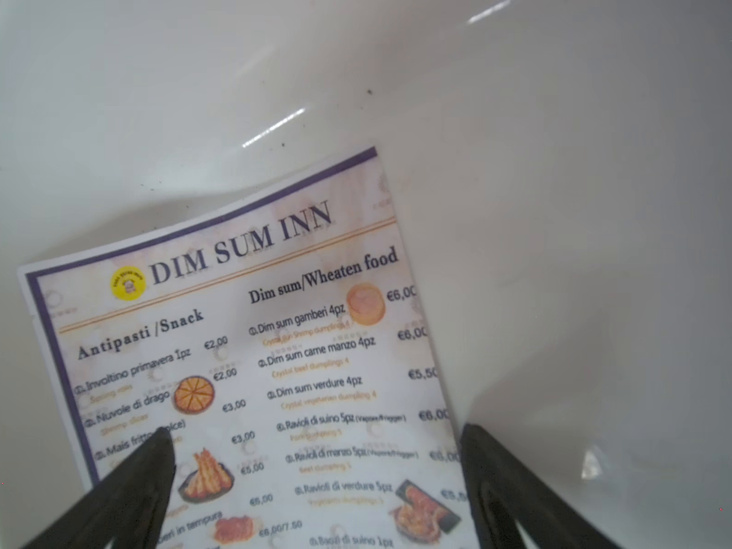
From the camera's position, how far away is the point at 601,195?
3.20 inches

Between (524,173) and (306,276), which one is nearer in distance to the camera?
(524,173)

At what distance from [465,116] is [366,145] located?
2.8 centimetres

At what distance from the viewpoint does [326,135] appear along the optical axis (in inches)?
3.89

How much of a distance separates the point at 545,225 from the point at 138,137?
0.13m

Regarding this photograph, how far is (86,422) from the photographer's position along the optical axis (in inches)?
4.44

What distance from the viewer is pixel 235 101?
9.8 centimetres

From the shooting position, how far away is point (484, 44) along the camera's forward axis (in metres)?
0.08

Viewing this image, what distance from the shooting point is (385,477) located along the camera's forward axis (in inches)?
4.41

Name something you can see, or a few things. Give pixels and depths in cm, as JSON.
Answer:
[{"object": "loose Dim Sum Inn menu", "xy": [255, 380], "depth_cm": 11.7}]

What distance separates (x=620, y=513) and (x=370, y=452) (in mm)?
68

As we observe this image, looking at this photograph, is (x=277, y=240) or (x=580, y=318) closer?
(x=580, y=318)

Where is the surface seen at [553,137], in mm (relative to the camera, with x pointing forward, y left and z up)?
(82, -45, 31)

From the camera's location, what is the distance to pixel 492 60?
0.08 meters

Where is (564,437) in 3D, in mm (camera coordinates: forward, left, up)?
(94, -53, -42)

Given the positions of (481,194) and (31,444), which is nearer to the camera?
(481,194)

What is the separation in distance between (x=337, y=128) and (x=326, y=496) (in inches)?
4.95

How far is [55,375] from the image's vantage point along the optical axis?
0.11 meters
